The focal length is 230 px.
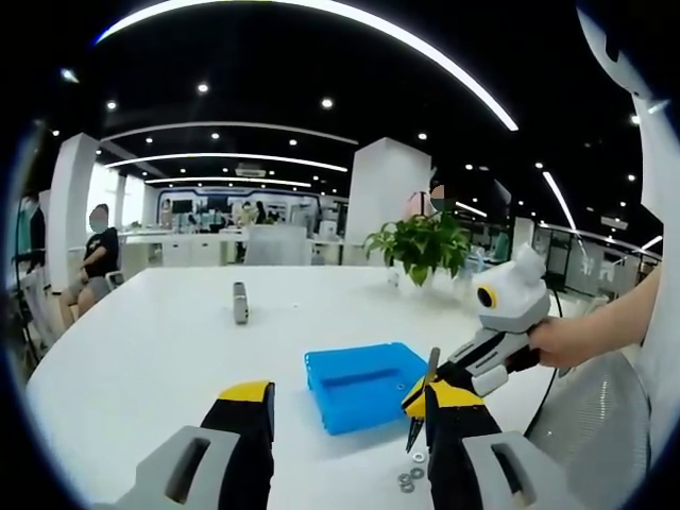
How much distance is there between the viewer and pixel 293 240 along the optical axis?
5.677 ft

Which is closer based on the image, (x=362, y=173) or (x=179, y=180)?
(x=362, y=173)

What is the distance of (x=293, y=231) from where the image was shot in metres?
1.720

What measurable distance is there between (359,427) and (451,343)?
0.336 m

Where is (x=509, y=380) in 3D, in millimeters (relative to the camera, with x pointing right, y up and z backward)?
(303, -202, -321)

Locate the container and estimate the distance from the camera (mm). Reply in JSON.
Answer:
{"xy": [367, 381], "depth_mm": 326}

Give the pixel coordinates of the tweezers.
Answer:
[411, 434]

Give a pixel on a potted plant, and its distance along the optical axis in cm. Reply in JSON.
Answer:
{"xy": [420, 243], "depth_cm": 70.0}

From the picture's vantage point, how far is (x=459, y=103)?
1963mm

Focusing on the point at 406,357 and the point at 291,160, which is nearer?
the point at 406,357

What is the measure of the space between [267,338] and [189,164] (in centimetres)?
594.8

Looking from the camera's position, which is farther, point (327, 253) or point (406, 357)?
point (327, 253)

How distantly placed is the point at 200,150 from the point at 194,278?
4475mm

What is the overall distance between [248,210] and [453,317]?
5215mm

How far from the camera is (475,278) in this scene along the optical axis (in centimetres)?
21.2

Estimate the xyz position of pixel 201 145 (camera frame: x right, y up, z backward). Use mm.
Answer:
(-3101, 2688, -3222)

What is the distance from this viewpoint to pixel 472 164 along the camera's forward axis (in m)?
3.501

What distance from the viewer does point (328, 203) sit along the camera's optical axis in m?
5.061

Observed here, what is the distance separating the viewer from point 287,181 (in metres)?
4.880

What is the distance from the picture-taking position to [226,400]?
0.076 metres
